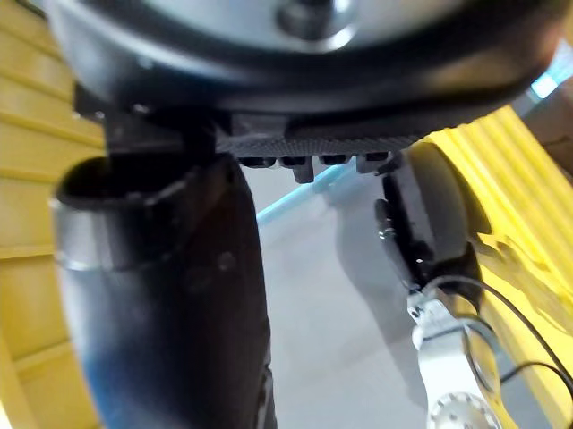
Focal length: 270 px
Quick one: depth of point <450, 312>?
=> Looks like 26.9 cm.
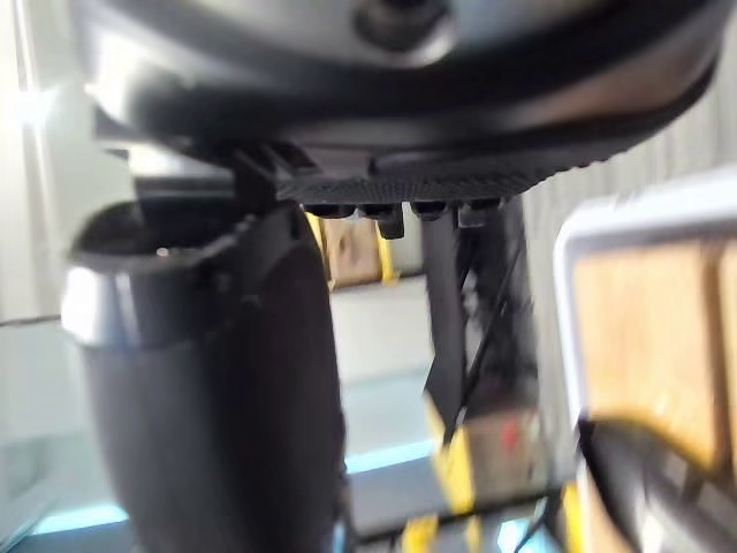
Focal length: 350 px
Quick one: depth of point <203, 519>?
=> Looks like 5.1 cm.
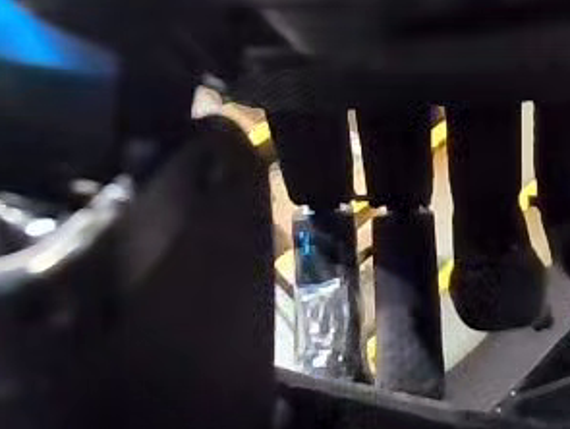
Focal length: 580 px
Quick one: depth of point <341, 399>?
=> Looks like 7.8 cm.
